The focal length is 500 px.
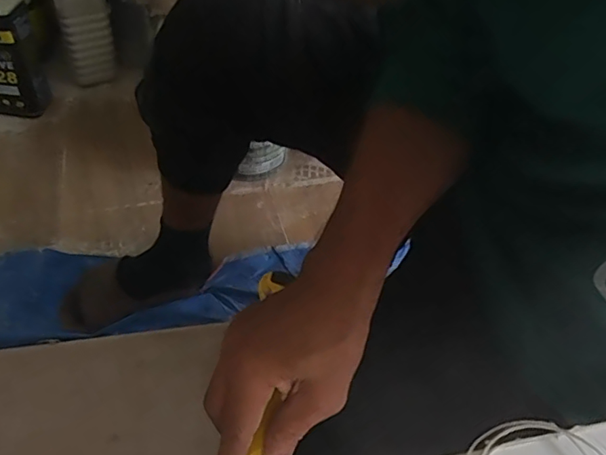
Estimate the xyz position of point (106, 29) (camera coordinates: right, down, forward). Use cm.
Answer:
(-44.3, -44.7, 105.3)

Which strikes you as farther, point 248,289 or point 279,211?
point 279,211

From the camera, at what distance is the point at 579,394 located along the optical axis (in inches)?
15.60

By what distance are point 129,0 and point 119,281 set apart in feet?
2.015

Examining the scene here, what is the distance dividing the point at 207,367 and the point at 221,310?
11.9 cm

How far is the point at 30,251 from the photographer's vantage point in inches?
29.72

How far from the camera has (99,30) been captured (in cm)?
104.1

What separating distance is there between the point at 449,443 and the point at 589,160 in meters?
0.235

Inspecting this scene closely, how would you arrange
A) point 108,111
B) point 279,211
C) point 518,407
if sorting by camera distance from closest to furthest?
point 518,407
point 279,211
point 108,111

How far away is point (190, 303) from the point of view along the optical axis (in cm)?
76.6

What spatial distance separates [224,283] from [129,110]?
523 millimetres

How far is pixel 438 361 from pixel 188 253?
1.557 ft

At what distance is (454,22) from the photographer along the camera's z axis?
1.124ft

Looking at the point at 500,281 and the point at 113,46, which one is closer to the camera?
the point at 500,281

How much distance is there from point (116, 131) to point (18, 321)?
19.30 inches

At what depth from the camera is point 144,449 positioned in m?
0.588

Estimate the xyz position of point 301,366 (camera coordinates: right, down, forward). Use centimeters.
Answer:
(-0.3, 8.5, 30.8)

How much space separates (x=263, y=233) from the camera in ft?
2.917

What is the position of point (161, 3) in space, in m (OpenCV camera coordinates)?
(-0.290, -0.459, 0.969)

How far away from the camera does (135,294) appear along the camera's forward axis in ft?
2.493

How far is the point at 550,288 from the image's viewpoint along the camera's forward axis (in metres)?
0.428

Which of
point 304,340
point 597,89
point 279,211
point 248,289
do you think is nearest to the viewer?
point 597,89

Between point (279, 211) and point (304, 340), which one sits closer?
point (304, 340)
